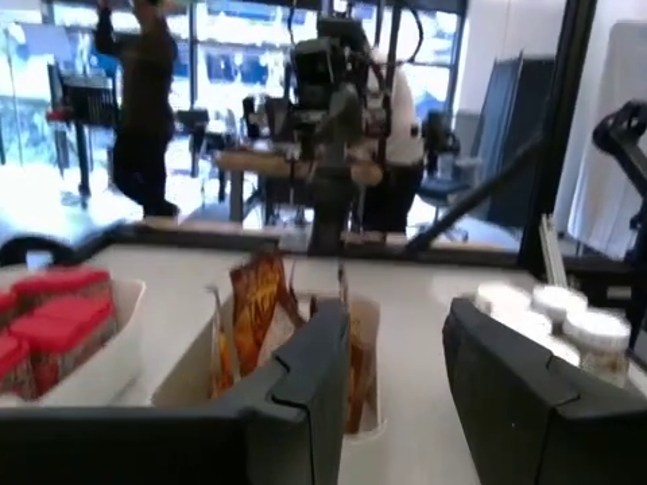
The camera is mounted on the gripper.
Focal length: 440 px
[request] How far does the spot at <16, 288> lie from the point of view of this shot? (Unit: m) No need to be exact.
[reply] 0.37 metres
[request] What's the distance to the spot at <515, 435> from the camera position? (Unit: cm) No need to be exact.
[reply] 7 centimetres
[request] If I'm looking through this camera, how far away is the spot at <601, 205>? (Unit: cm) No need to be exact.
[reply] 265 centimetres
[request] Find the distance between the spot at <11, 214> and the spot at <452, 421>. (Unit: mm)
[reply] 3991 millimetres
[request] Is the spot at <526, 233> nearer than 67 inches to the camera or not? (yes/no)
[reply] yes
